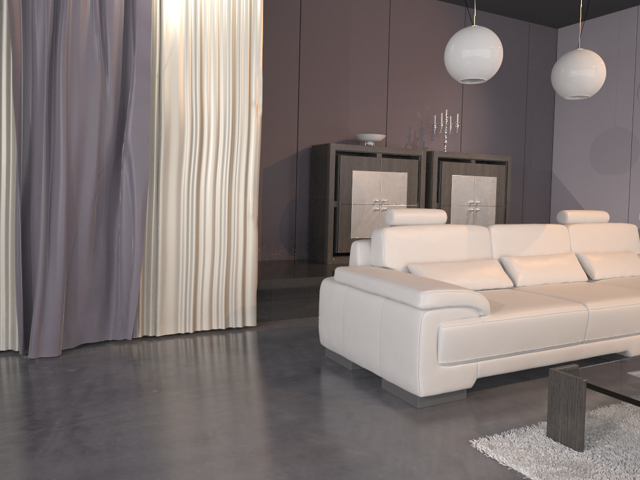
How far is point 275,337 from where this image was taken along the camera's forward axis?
356 centimetres

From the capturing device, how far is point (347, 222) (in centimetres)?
498

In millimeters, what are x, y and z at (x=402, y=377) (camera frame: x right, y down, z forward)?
(372, 739, 2485)

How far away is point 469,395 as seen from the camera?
262 centimetres

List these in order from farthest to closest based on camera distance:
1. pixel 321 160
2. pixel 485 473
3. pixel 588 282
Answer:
pixel 321 160
pixel 588 282
pixel 485 473

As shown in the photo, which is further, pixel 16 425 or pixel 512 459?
pixel 16 425

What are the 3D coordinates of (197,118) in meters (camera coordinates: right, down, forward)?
(-0.78, -0.60, 3.53)

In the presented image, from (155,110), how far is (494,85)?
424 centimetres

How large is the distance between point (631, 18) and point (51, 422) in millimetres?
6464

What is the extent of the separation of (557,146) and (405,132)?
224cm

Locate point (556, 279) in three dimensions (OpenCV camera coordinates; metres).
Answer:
(1.49, 0.42, 3.50)

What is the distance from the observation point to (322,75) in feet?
17.2

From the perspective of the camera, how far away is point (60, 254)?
3004mm

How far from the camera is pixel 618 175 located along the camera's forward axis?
19.8 ft

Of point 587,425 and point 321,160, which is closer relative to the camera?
point 587,425

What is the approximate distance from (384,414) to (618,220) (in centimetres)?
480

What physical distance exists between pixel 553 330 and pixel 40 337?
2.69 meters

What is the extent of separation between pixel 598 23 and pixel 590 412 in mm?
5268

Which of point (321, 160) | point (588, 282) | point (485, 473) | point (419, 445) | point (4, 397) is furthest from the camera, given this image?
point (321, 160)

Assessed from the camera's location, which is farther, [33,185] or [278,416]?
[33,185]

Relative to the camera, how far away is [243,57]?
144 inches

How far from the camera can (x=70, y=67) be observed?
3.03 meters

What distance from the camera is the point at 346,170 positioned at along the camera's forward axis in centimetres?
495
